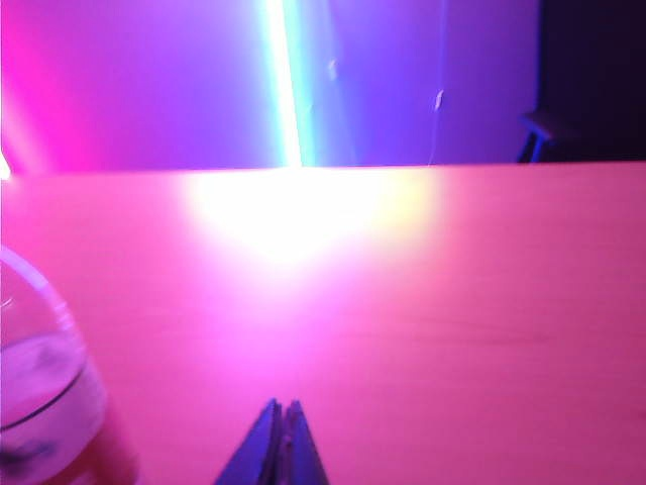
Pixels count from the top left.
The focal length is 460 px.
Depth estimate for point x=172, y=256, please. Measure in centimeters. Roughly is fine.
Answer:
58 centimeters.
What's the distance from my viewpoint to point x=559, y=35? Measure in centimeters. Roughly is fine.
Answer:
135 centimeters.
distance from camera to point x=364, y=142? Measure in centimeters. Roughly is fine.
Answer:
202 centimeters.
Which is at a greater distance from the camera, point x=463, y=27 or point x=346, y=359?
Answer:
Point x=463, y=27.
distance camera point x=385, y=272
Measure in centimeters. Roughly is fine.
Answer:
50 centimeters.
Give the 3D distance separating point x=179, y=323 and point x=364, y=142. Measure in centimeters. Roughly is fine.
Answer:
166 centimeters.
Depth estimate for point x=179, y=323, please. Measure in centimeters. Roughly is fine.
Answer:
46 centimeters.
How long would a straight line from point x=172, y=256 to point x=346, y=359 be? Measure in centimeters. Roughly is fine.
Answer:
30 centimeters.
